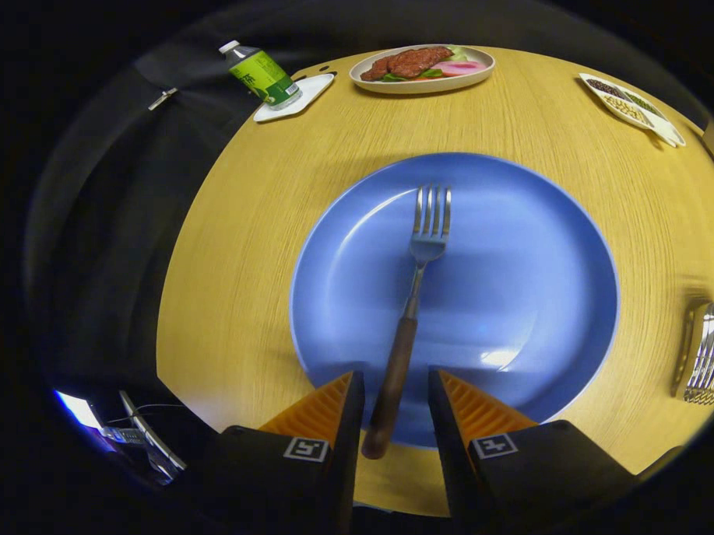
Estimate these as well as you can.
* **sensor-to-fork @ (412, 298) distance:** 15.2cm
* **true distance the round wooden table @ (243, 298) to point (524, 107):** 36.5cm
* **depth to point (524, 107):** 17.2cm
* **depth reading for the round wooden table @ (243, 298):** 23.0cm
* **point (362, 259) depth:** 17.7cm
